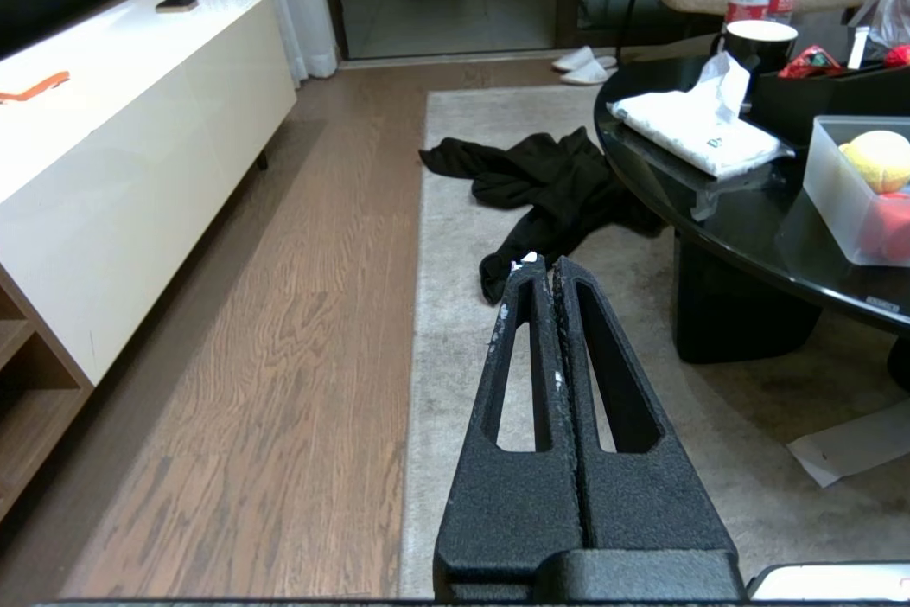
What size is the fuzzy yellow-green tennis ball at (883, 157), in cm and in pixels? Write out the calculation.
Physical span ≈ 6.0 cm
Edge pixels: (864, 133), (905, 184)
Span in the image = √((905 − 864)² + (184 − 133)²) = 65 px
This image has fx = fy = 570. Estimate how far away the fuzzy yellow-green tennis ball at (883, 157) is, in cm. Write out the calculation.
Distance from the camera = focal length × physical span ÷ span in the image = 570 × 6.0 ÷ 65 = 52.6 cm
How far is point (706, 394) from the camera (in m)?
0.936
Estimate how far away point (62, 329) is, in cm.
80.1
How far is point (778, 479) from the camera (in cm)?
81.7
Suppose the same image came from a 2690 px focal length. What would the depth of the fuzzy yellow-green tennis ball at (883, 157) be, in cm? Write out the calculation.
Distance from the camera = focal length × physical span ÷ span in the image = 2690 × 6.0 ÷ 65 = 248.3 cm
